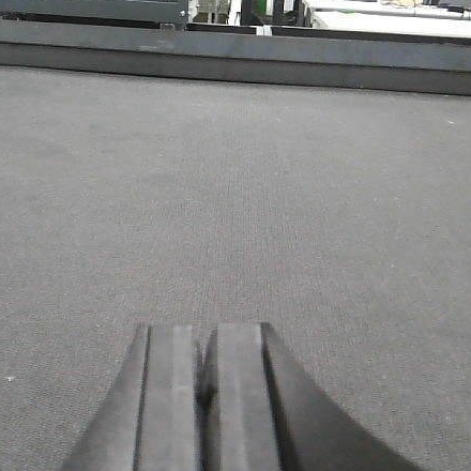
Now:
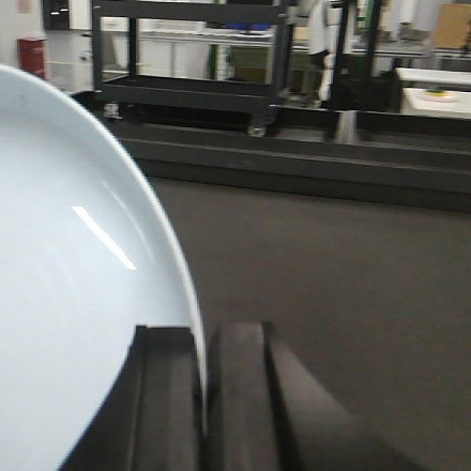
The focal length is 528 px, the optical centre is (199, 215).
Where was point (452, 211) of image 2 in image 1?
[395, 93]
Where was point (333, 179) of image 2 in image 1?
[265, 63]
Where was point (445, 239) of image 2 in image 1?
[397, 113]
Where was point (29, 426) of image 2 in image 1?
out of view
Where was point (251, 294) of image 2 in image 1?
[188, 167]
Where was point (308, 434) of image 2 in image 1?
on the gripper
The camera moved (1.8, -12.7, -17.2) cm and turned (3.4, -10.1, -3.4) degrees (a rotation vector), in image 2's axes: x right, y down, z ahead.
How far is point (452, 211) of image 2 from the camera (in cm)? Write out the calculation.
Same point in image 1: (395, 93)
Lens distortion: small
With the camera's turn undone = (395, 93) rotated by (-3.4, 10.1, 3.4) degrees = (513, 132)
Shift in y = 132 - 211 = -79 px
Pixels from centre = 132 - 215 = -83 px
Depth = (focal length · move down - pixels from centre · move ahead) / shift = (528 · (-12.7) - (-83) · (-17.2)) / (-79) = (-6705.6 - 1427.6) / (-79) = -8133.2 / (-79) = 103.0 cm
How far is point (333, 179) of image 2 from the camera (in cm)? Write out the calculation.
Same point in image 1: (265, 63)
Lens distortion: small
With the camera's turn undone = (265, 63) rotated by (-3.4, 10.1, 3.4) degrees = (369, 98)
Shift in y = 98 - 179 = -81 px
Pixels from centre = 98 - 215 = -117 px
Depth = (focal length · move down - pixels from centre · move ahead) / shift = (528 · (-12.7) - (-117) · (-17.2)) / (-81) = (-6705.6 - 2012.4) / (-81) = -8718 / (-81) = 107.6 cm
